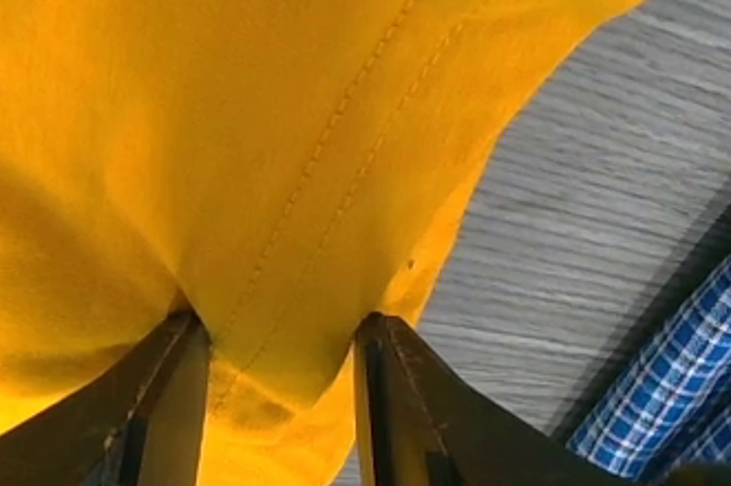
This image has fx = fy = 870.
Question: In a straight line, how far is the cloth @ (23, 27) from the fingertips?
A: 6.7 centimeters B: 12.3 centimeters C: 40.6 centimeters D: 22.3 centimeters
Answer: A

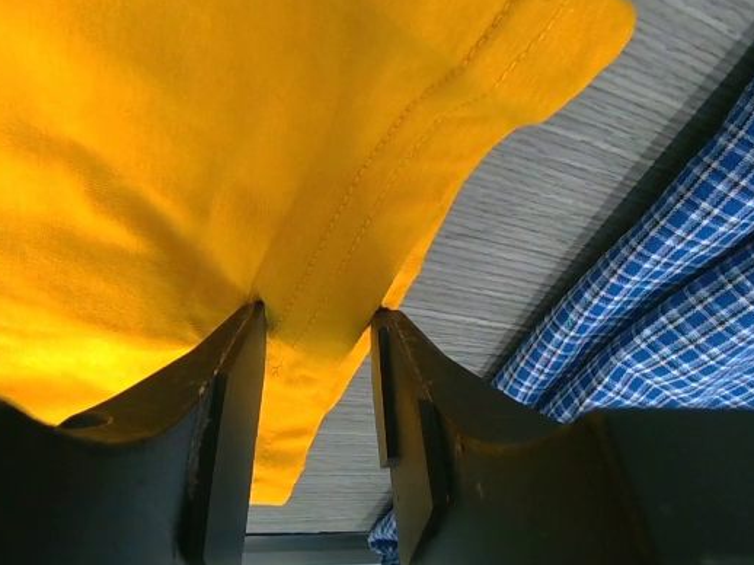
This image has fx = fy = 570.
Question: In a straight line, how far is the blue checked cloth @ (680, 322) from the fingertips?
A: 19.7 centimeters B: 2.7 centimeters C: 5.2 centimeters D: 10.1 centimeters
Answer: D

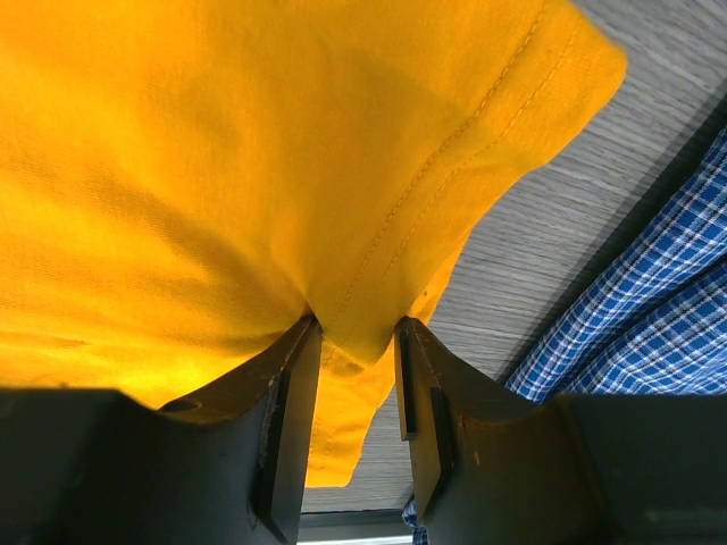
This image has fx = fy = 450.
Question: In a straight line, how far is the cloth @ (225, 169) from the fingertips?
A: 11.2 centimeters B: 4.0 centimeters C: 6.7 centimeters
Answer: C

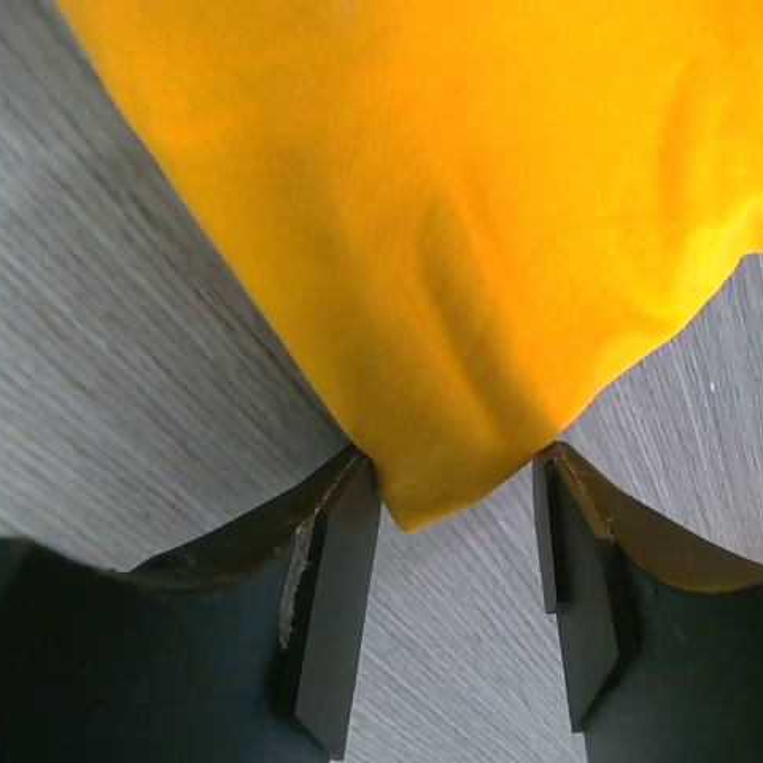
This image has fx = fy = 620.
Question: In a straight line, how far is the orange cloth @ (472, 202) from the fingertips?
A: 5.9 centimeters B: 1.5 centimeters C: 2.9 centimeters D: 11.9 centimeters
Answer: A

